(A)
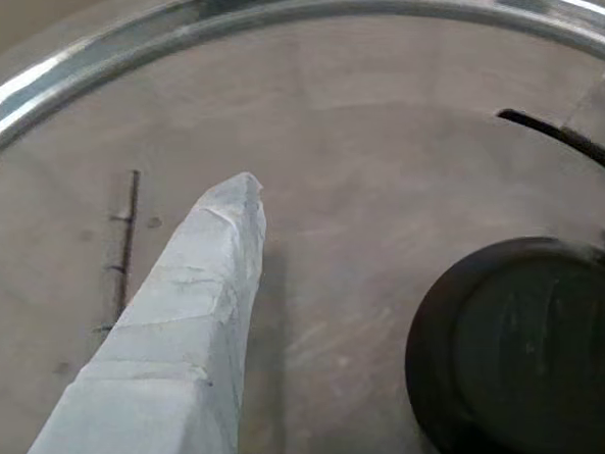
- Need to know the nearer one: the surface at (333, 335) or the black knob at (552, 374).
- The black knob at (552, 374)
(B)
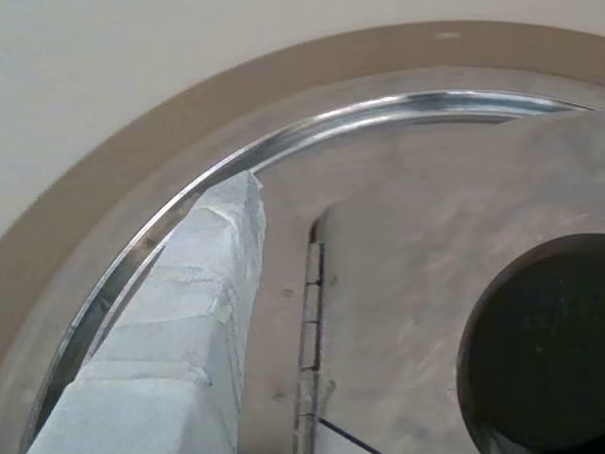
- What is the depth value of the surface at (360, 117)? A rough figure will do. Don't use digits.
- Twenty-one centimetres
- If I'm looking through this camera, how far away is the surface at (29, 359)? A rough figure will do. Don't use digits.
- Eighteen centimetres
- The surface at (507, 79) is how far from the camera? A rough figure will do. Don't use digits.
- Twenty-one centimetres
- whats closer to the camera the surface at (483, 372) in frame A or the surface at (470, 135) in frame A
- The surface at (483, 372) in frame A
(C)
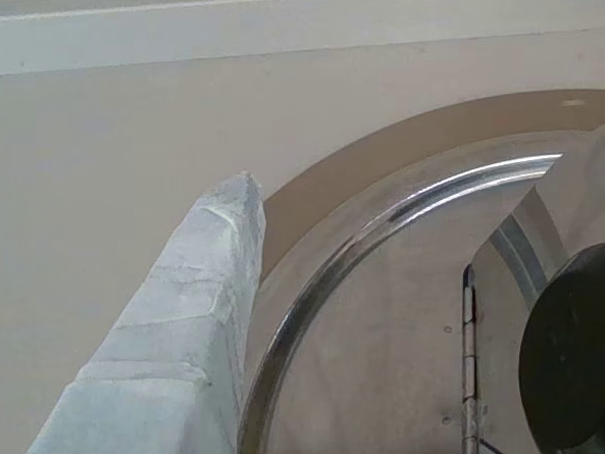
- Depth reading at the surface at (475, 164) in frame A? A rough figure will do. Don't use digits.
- Fifteen centimetres
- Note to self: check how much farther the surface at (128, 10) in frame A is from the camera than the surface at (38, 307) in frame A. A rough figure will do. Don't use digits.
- Three centimetres
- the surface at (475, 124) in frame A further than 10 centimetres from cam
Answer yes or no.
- Yes
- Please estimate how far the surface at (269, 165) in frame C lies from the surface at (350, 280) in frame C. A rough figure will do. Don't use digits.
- Five centimetres
